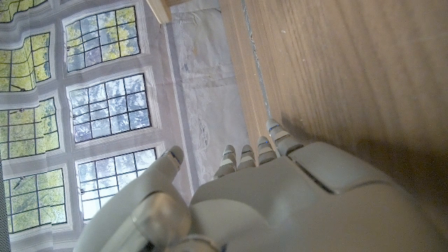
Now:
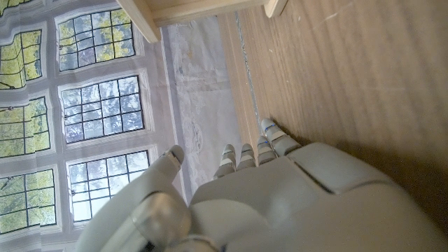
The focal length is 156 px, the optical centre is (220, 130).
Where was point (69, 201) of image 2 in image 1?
[79, 199]
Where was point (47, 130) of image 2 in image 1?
[56, 130]
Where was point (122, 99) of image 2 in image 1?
[129, 97]
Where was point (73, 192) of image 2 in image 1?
[83, 191]
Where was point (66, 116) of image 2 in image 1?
[74, 116]
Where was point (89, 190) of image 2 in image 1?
[99, 189]
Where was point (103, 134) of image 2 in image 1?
[111, 133]
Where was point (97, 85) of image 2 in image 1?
[104, 84]
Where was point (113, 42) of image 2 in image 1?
[119, 41]
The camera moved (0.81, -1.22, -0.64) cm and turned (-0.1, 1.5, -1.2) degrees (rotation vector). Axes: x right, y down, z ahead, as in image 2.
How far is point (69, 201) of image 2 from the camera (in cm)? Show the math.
In image 1: (79, 199)
Lens distortion: small, but non-square pixels can throw off triangulation
Estimated depth ~ 51.0 cm
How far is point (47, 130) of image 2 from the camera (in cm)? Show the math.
In image 1: (56, 130)
Lens distortion: small
Corrected for the turn = (56, 130) rotated by (0.1, -1.5, 1.2) degrees = (47, 126)
Disparity in y = 126 - 130 = -4 px, too small to triangulate
Estimated depth ~ 53.6 cm
